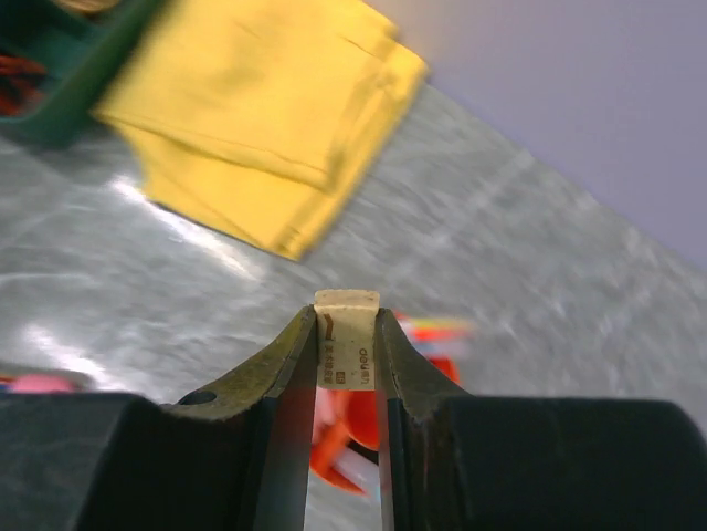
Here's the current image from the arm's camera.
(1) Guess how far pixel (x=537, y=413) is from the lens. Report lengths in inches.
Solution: Approx. 1.3 inches
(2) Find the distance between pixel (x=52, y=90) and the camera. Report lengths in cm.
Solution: Approx. 36.9 centimetres
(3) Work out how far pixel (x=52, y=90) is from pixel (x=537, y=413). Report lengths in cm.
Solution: Approx. 46.5 centimetres
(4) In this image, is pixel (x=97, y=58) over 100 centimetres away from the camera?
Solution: No
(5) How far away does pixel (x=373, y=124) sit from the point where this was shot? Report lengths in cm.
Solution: Approx. 46.9 centimetres
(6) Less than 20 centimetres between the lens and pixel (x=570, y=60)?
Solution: No
